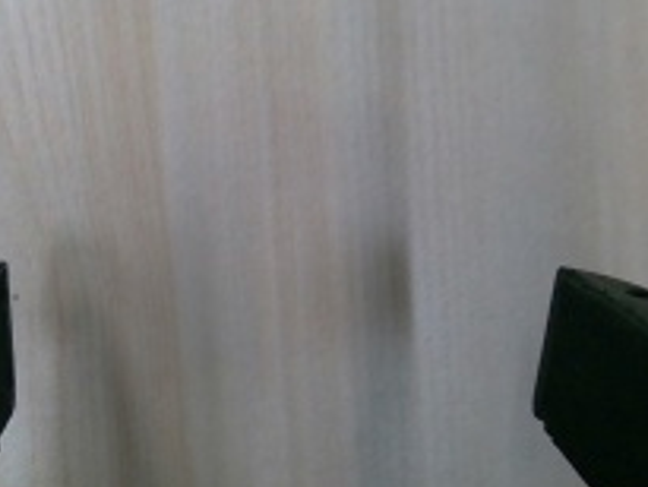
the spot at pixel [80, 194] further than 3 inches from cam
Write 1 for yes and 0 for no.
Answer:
1
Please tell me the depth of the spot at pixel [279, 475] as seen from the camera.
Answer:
5.2 inches
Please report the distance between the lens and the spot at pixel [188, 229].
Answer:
4.8 inches
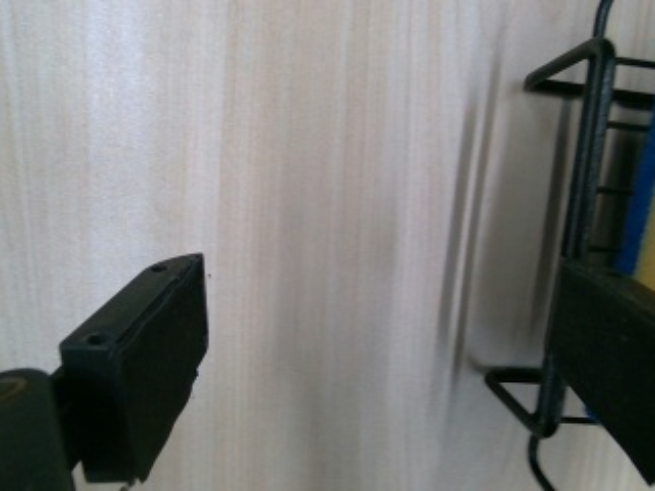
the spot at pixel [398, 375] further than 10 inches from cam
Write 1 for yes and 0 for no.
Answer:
0
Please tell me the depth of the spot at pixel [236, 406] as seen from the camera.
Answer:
6.3 inches
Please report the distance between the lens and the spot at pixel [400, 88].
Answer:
5.9 inches
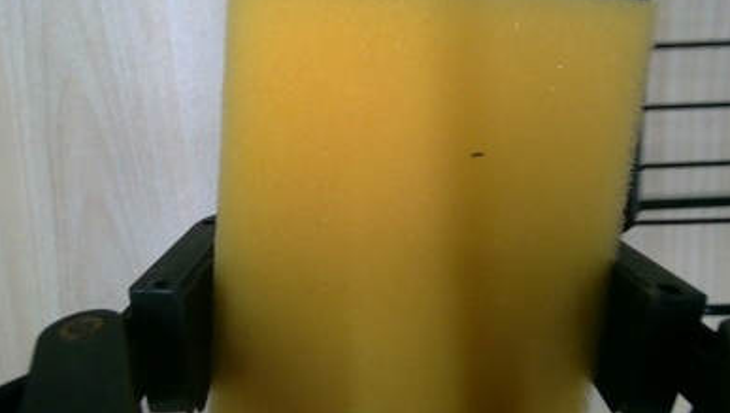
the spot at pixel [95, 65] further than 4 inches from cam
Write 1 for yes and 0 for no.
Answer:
1
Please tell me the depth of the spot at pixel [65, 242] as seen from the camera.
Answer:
6.0 inches
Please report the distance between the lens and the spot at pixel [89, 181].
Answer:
5.9 inches
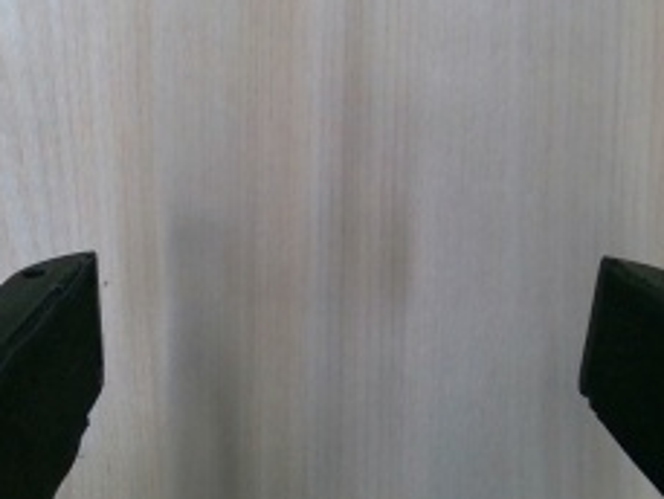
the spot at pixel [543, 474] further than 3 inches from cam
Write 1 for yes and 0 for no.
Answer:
1
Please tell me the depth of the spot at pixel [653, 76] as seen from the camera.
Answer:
6.0 inches
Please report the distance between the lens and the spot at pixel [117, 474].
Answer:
5.5 inches
